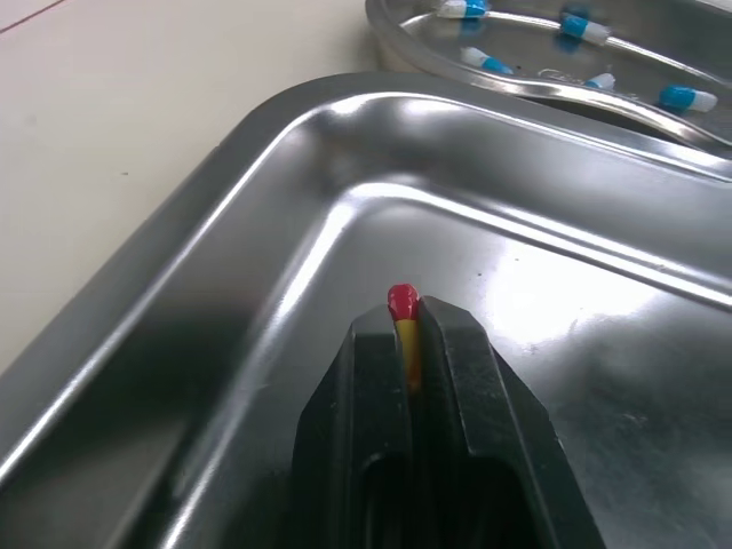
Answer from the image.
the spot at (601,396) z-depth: 4.0 in
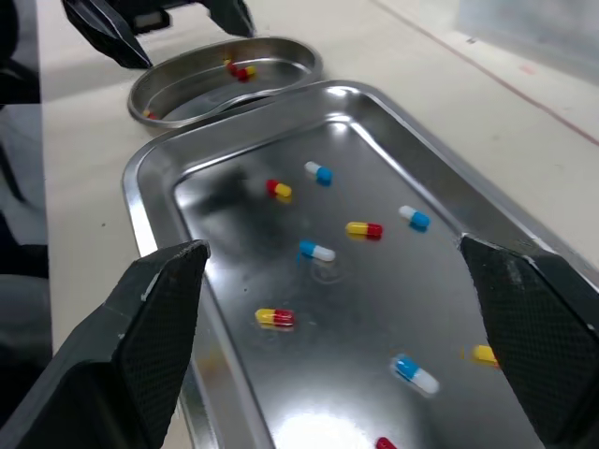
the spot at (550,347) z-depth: 2.6 in
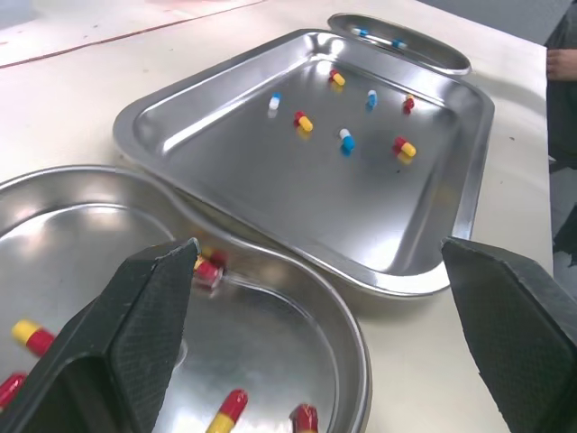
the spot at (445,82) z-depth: 14.2 in
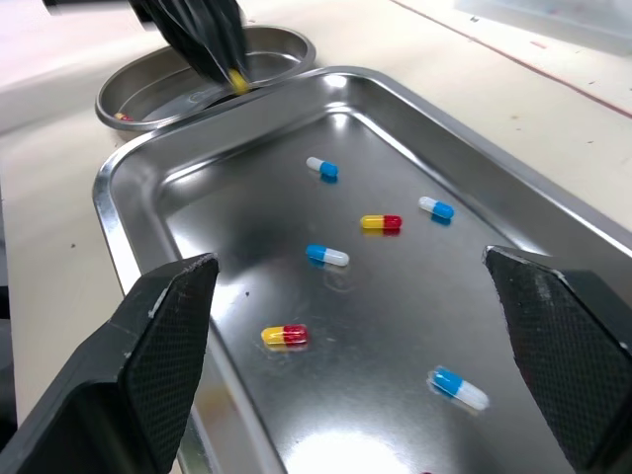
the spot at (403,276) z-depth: 7.7 in
